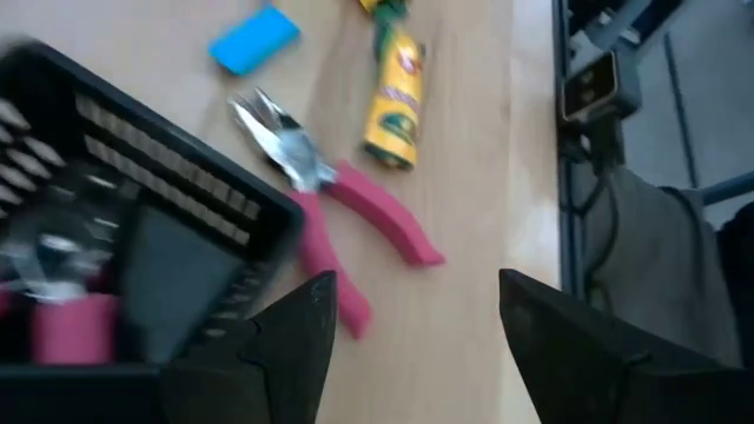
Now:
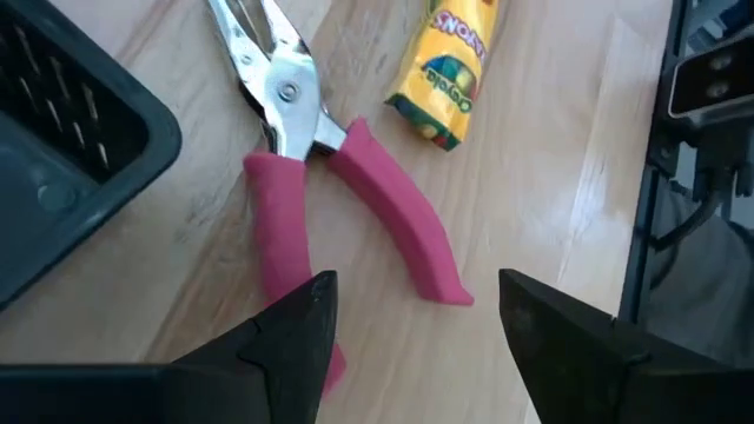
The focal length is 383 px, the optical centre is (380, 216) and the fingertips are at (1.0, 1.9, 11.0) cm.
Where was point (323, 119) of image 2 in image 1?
[321, 165]
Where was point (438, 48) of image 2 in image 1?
[386, 110]
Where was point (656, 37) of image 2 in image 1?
[545, 66]
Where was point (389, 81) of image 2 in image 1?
[358, 135]
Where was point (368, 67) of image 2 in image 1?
[341, 129]
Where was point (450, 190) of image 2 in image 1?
[415, 197]
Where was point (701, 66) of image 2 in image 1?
[577, 81]
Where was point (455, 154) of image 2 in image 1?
[413, 174]
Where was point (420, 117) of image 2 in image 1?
[384, 154]
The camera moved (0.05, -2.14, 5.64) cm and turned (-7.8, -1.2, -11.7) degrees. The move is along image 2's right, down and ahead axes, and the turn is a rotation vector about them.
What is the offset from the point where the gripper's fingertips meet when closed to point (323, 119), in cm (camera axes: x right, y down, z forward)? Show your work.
In image 1: (321, 165)
Lens distortion: small
Without the rotation = (321, 165) rotated by (7.8, 1.2, 11.7) degrees = (345, 101)
Shift in x = 345 − 323 = 22 px
Pixels from centre = 345 − 380 = -35 px
Depth = (focal length × move right − pixels from centre × move ahead) / shift = (383 × 0.05 − (-35) × 5.64) / 22 = (19.15 − (-197.4)) / 22 = 216.55 / 22 = 9.8 cm
Right of the camera = (x − centre x) × depth / focal length = (323 − 380) × 9.8 / 383 = -1.5 cm
Down from the camera = (y − centre y) × depth / focal length = (119 − 216) × 9.8 / 383 = -2.5 cm
Offset = (right, down, depth) − fingertips = (-1.5, -2.5, 9.8) − (1.0, 1.9, 11.0) = (-2.5, -4.4, -1.2) cm
Is that point where the fingertips would close? no
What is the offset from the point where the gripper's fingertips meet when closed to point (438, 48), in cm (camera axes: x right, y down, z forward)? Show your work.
In image 1: (386, 110)
Lens distortion: small, but the parallax is too slight for a reliable depth
Depth ≈ 12.0 cm
Right of the camera = (x − centre x) × depth / focal length = (438 − 380) × 12.0 / 383 = 1.8 cm
Down from the camera = (y − centre y) × depth / focal length = (48 − 216) × 12.0 / 383 = -5.3 cm
Offset = (right, down, depth) − fingertips = (1.8, -5.3, 12.0) − (1.0, 1.9, 11.0) = (0.8, -7.2, 1.0) cm
Is that point where the fingertips would close? no
